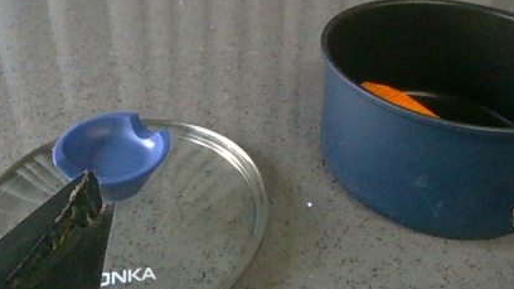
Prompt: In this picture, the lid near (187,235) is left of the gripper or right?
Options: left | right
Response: left

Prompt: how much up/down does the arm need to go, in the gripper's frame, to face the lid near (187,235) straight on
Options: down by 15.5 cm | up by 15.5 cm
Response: down by 15.5 cm

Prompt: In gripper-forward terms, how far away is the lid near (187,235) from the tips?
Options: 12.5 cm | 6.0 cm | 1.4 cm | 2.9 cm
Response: 12.5 cm

